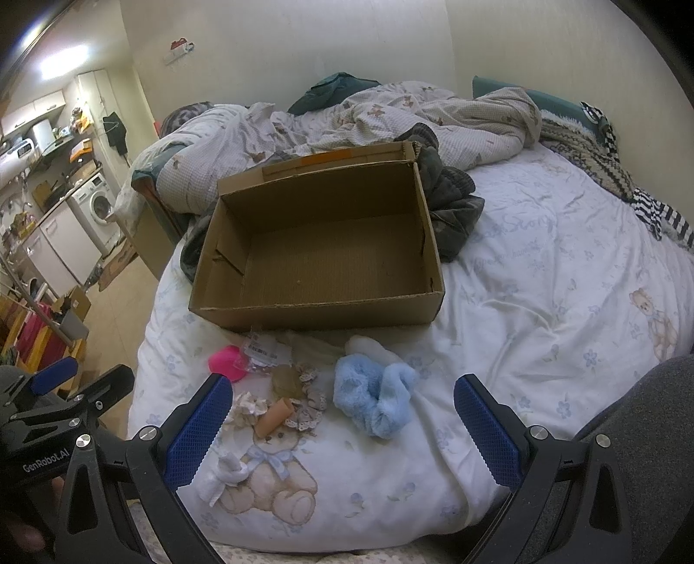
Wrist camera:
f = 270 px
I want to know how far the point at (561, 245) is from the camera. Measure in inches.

13.5 in

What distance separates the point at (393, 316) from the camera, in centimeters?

28.7 cm

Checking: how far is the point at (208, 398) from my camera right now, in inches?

3.4 in

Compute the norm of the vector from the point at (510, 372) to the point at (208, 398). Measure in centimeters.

28.9 cm

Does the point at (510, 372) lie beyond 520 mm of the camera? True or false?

False

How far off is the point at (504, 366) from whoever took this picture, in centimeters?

25.6 cm

